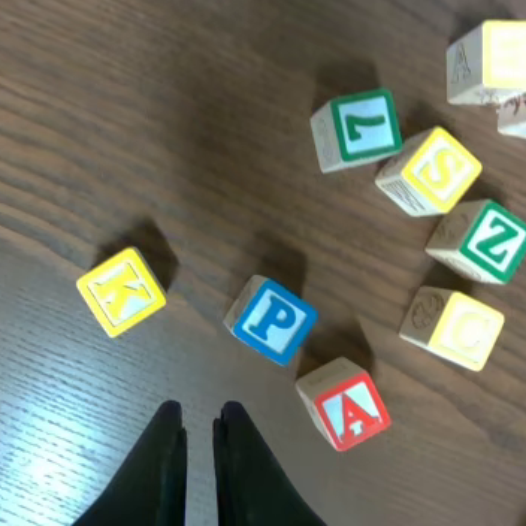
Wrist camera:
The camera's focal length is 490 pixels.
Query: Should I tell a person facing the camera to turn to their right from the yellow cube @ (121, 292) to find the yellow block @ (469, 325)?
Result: no
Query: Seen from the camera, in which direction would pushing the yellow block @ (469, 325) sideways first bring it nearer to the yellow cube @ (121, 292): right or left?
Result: left
